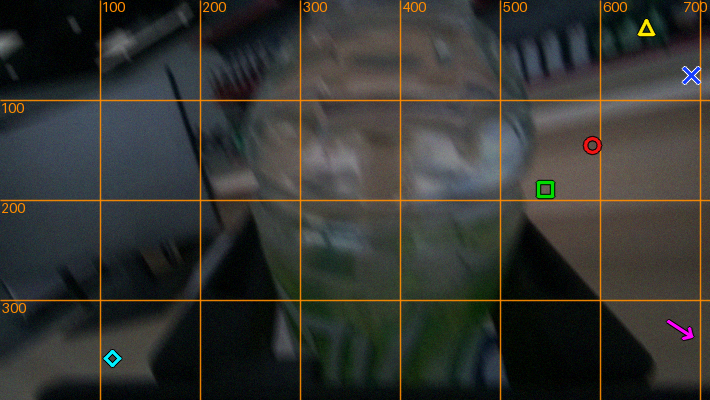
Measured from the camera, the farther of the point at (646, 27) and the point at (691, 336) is the point at (646, 27).
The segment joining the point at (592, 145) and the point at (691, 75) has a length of 137 millimetres.
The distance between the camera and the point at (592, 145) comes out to 454 millimetres.
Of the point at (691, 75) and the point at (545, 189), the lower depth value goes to the point at (691, 75).
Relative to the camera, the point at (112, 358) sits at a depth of 567 millimetres.
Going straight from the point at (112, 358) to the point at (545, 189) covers 695 millimetres.
